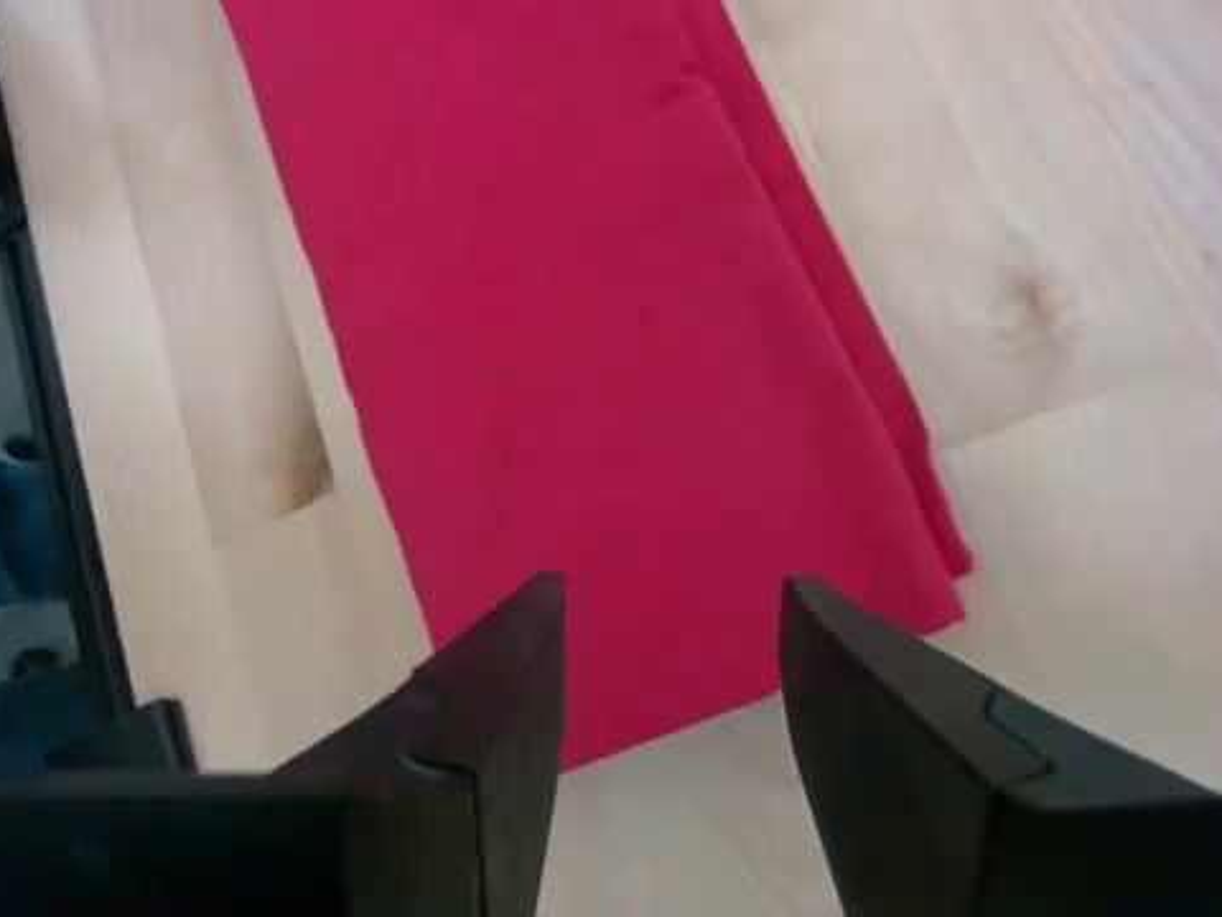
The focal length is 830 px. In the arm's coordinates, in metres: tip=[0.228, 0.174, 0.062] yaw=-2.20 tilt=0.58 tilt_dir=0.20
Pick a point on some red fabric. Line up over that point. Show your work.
Red fabric: at (640, 421)
Going straight down, the gripper lands at: (793, 560)
Error right in the picture ≈ -0.033 m
Error up in the picture ≈ 0.029 m
Picture right, in the arm's axes = (cos(yaw), sin(yaw)) = (cos(-2.20), sin(-2.20)) = (-0.589, -0.808)
Picture up, in the arm's axes = (-sin(yaw), cos(yaw)) = (0.808, -0.589)
Move = error right · picture right + error up · picture up = -0.033 · (-0.589, -0.808) + 0.029 · (0.808, -0.589) = (0.043, 0.010) m
Goal = tip + move = (0.228, 0.174) + (0.043, 0.010) = (0.271, 0.184) m
Length of the move = √(0.043² + 0.010²) = 0.044 m
Lined up before the move (within 0.02 m)? 0.044 ≥ 0.02, so no
